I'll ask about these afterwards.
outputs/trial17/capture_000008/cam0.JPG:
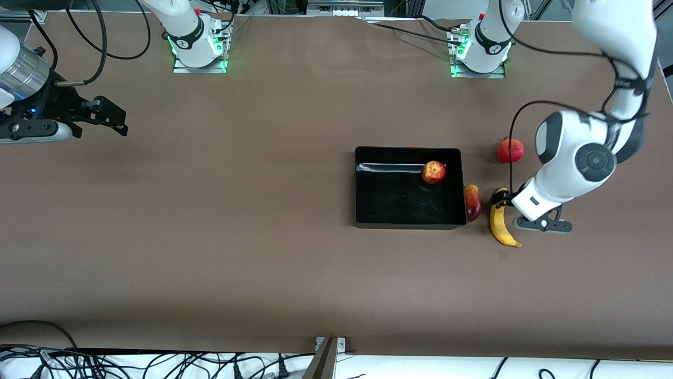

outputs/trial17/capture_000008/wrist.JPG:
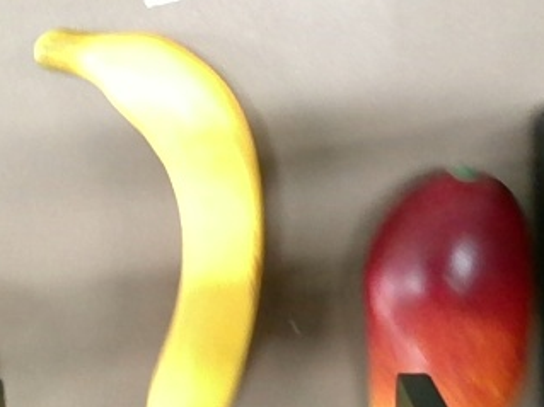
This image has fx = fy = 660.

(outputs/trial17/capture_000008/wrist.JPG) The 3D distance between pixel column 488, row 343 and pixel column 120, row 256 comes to 15.6 cm.
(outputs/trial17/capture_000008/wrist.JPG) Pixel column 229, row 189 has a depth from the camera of 25.4 cm.
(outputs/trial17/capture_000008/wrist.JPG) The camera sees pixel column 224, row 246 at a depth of 25.8 cm.
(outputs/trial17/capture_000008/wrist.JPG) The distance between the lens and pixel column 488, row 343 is 24.5 cm.
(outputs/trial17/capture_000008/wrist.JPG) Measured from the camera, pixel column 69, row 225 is 29.2 cm away.
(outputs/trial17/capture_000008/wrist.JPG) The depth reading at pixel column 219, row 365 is 27.3 cm.
